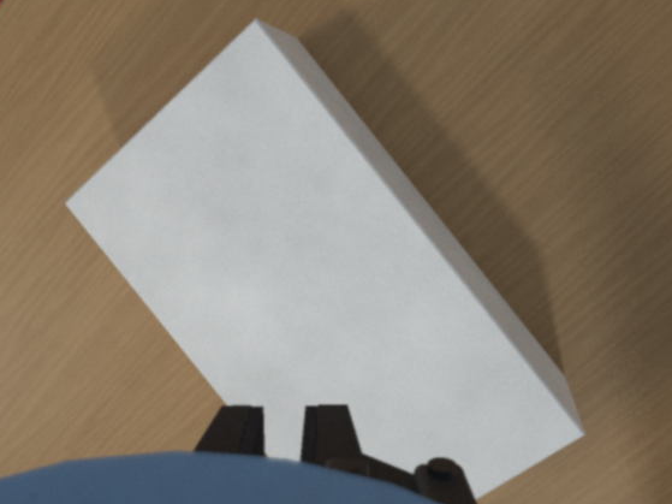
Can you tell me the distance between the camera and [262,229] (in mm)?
239

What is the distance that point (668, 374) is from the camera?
274 millimetres

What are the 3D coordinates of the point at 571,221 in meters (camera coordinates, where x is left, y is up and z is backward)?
(-0.096, 0.012, -0.271)

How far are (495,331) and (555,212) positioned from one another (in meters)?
0.07

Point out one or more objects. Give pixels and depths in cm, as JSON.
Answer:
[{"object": "box", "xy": [320, 273], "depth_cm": 23.7}]

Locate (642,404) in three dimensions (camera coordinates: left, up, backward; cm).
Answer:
(-12.9, -6.4, -27.9)

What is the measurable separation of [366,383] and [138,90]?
0.17 m

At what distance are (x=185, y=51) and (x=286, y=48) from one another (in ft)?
0.24

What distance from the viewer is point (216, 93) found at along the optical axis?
0.23m

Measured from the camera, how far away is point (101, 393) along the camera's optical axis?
13.05 inches

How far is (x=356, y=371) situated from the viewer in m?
0.24

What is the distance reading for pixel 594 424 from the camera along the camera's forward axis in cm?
28.4

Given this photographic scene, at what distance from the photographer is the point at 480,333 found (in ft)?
0.75

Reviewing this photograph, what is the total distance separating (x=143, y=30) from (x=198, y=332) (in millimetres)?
139

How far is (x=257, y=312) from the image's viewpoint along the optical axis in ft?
0.80
